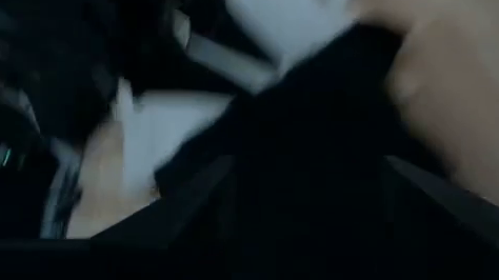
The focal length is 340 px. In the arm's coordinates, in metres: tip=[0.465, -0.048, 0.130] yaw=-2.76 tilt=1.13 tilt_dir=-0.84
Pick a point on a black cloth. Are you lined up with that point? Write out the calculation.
Black cloth: pixel (318, 130)
Where the gripper would land if lowered vertically: (431, 259)
Offset right in the image ≈ -0.062 m
Offset up in the image ≈ 0.110 m
Image right, in the arm's axes = (cos(yaw), sin(yaw)) = (cos(-2.76), sin(-2.76)) = (-0.928, -0.372)
Image up, in the arm's axes = (-sin(yaw), cos(yaw)) = (0.372, -0.928)
Move = offset right × image right + offset up × image up = -0.062 × (-0.928, -0.372) + 0.110 × (0.372, -0.928) = (0.098, -0.079) m
New position = tip + move = (0.465, -0.048) + (0.098, -0.079) = (0.563, -0.127) m
Length of the move = √(0.098² + (-0.079)²) = 0.126 m
Lined up (within 0.02 m)? 0.126 ≥ 0.02, so no
